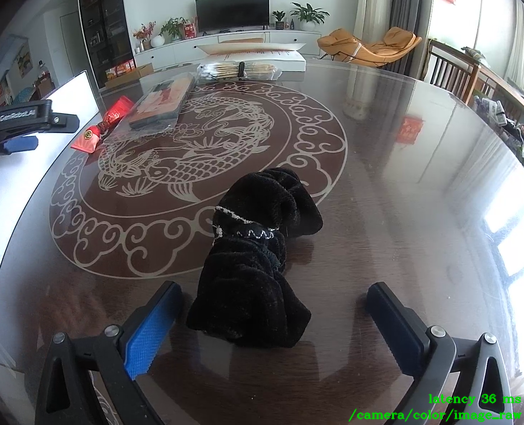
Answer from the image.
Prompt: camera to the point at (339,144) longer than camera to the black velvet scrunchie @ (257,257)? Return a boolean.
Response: true

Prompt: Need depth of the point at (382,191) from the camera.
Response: approximately 15.9 cm

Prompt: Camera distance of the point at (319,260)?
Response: approximately 12.6 cm

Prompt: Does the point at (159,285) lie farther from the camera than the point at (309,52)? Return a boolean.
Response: false

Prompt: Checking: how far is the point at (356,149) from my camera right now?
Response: approximately 19.4 cm

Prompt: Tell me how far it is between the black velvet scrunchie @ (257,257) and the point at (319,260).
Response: approximately 5.0 cm

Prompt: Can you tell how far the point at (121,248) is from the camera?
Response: approximately 13.6 cm

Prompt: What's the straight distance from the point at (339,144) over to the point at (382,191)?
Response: approximately 6.8 cm

